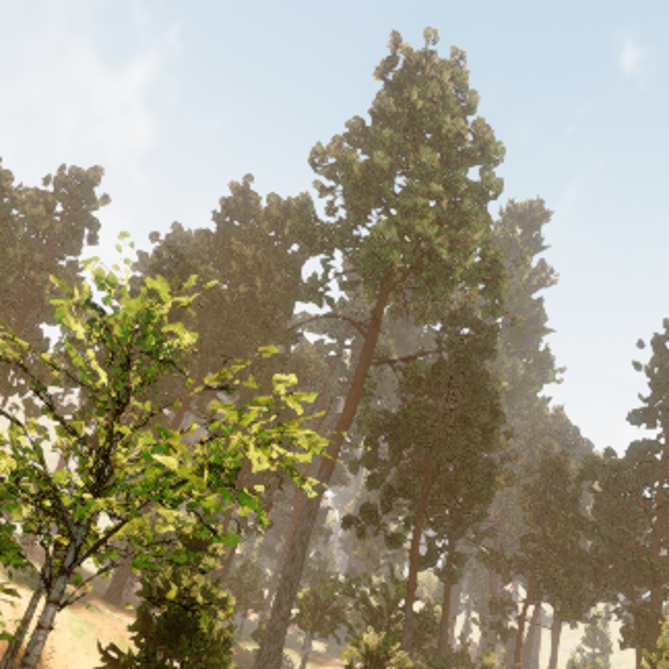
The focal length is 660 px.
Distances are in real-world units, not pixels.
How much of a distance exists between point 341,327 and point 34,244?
115 ft

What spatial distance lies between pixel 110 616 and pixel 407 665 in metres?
18.0

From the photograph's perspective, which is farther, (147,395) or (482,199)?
(482,199)

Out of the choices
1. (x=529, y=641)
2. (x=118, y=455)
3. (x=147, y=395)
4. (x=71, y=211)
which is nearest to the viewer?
(x=118, y=455)

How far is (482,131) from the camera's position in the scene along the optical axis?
179 ft

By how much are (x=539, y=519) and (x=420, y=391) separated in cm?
1572

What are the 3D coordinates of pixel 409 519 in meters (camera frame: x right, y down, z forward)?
(5.07, 12.53, 45.61)

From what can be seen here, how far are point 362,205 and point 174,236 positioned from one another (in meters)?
27.8

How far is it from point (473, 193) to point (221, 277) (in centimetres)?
2219

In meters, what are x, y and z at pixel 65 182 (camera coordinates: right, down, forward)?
(-22.59, -12.77, 54.28)

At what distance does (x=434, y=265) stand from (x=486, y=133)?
543 inches

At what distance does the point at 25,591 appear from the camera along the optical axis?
117 ft

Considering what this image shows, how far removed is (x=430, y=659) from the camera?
1740 inches

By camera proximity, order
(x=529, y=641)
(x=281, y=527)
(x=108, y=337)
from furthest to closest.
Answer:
1. (x=281, y=527)
2. (x=529, y=641)
3. (x=108, y=337)

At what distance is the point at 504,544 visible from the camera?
7523cm

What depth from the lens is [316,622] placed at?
5455cm

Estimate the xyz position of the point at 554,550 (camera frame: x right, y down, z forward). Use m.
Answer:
(18.41, 18.05, 56.64)

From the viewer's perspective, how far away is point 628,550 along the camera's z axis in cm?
5664

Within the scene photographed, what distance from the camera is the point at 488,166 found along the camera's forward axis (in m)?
58.1

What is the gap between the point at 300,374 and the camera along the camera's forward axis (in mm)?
59251

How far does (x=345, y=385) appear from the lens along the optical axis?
2887 inches

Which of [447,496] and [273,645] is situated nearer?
[273,645]

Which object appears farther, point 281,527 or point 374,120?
point 281,527
